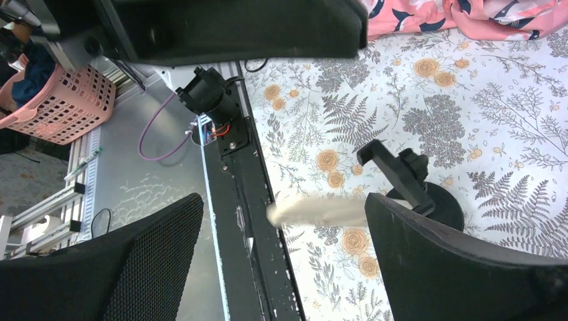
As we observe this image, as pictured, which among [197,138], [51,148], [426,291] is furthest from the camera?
[51,148]

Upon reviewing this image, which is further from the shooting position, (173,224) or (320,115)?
(320,115)

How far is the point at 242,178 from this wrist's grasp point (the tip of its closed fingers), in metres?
0.428

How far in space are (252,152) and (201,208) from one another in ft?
1.438

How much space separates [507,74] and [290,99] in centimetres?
37.0

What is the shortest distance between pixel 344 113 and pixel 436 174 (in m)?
0.191

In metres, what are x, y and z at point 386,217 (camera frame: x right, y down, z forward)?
(0.042, 0.023, 0.122)

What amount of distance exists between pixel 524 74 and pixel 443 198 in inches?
9.22

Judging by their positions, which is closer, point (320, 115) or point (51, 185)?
point (320, 115)

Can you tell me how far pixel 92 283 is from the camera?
65mm

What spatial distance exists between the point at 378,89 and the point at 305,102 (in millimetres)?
142

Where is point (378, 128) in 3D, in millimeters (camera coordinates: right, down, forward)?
(158, -62, 497)

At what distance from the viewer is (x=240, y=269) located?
496 mm

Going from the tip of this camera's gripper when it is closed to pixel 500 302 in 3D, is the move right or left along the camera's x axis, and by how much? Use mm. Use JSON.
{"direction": "right", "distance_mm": 44}

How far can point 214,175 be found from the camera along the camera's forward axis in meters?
0.600

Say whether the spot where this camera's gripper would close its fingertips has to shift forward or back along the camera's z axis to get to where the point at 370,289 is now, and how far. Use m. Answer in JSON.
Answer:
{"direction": "forward", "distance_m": 0.259}

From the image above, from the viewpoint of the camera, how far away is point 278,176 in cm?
54.0

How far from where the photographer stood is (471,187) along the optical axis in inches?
15.98

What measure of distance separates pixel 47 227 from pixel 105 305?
88.2 centimetres

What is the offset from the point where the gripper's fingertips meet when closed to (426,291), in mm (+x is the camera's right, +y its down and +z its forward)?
(43, 21, -62)

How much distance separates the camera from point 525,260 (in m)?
0.063

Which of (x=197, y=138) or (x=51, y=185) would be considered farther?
(x=51, y=185)

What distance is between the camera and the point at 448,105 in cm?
46.4

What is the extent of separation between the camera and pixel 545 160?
38.3 centimetres

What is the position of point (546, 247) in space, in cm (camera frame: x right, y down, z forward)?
(31.7, 10.2, 35.0)

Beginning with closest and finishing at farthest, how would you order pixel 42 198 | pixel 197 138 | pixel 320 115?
pixel 320 115
pixel 197 138
pixel 42 198

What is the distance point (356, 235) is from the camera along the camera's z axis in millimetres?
444
